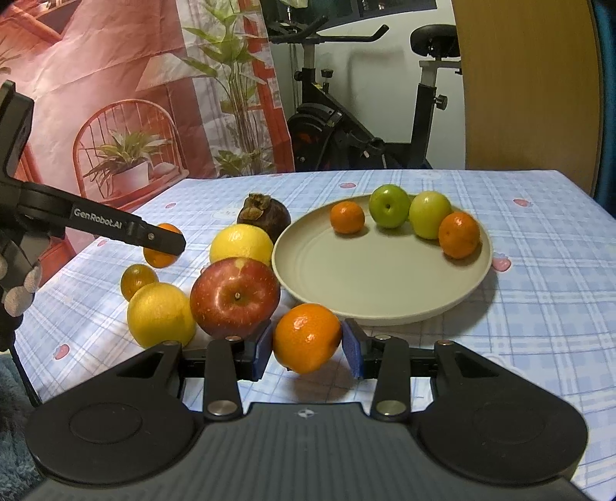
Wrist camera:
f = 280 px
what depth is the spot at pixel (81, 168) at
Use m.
0.747 m

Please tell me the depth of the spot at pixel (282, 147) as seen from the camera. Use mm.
1283 mm

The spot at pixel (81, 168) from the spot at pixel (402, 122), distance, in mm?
1378 mm

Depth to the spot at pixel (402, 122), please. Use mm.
1243 mm

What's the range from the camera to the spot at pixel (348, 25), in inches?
43.9 in

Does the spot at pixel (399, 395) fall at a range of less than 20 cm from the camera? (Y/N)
Y

